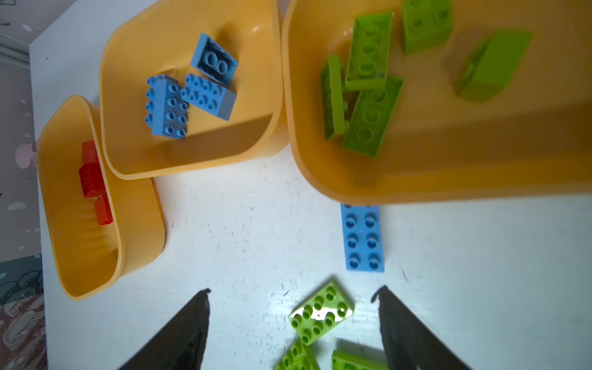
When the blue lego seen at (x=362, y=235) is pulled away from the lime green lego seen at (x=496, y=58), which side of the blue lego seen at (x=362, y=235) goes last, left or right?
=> right
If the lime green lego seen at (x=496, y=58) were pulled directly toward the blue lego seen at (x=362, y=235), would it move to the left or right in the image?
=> left
